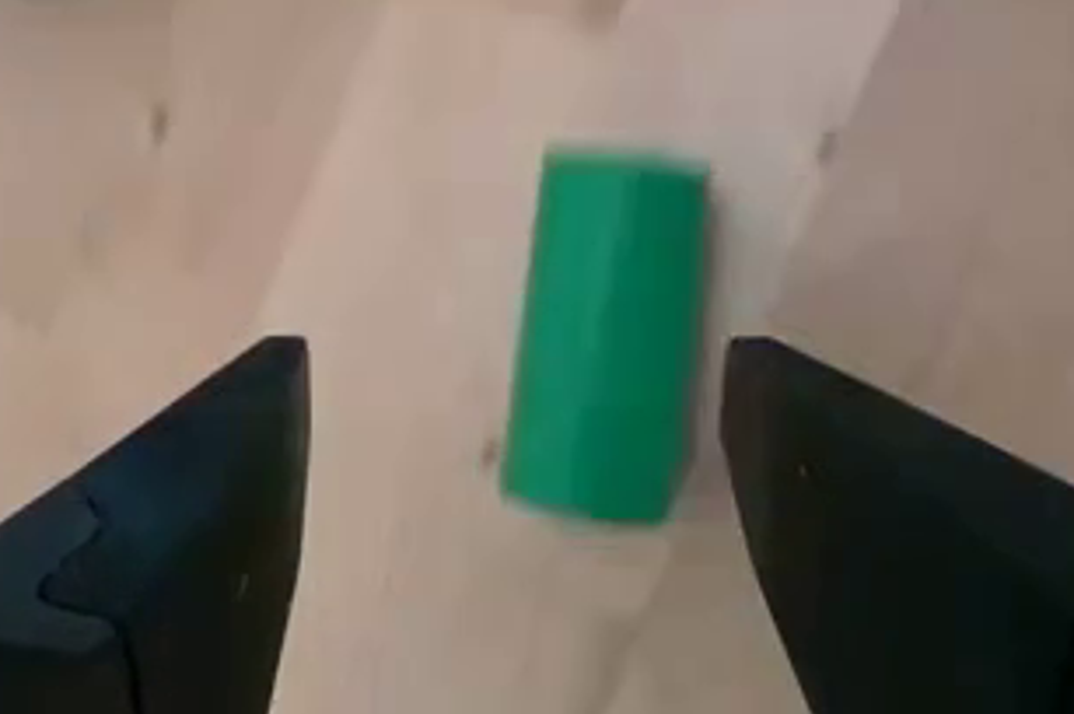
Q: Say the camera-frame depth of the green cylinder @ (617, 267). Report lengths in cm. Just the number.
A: 18.4
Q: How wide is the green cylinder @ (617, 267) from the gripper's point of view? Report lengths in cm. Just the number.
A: 2.9
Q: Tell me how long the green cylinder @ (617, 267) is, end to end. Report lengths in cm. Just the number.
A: 5.9
